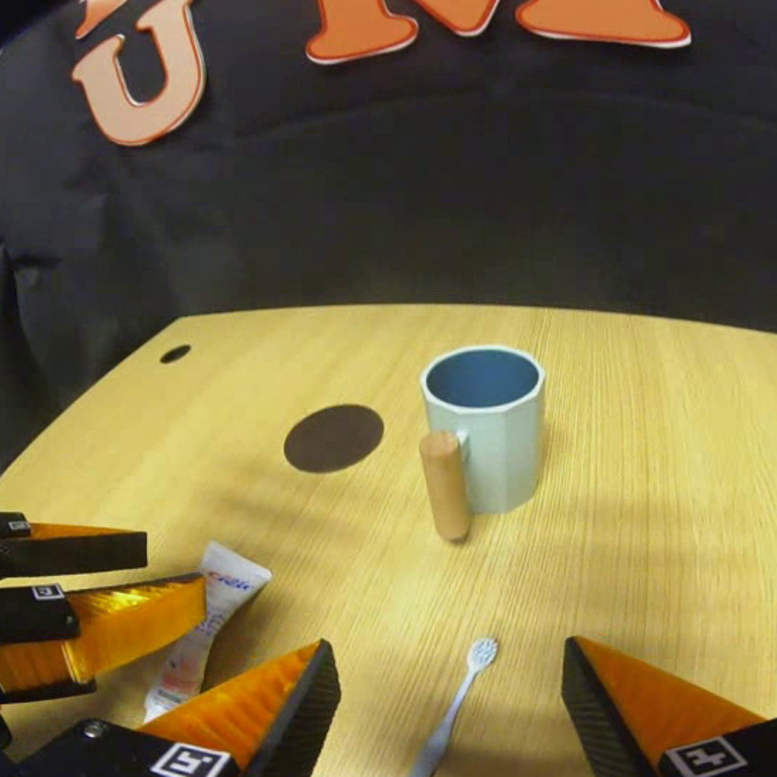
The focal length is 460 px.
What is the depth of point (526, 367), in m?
0.28
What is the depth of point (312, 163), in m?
0.43
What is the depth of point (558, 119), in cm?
32.5
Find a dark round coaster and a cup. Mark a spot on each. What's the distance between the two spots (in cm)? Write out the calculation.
Dark round coaster: at (334, 436), depth ≈ 40.5 cm
Cup: at (486, 379), depth ≈ 30.9 cm
Gap in the image plane ≈ 13.5 cm
Depth gap = 40.5 - 30.9 = 9.6 cm
Total distance = √(gap in the image plane² + depth gap²) = √(13.5² + 9.6²) = 16.6 cm
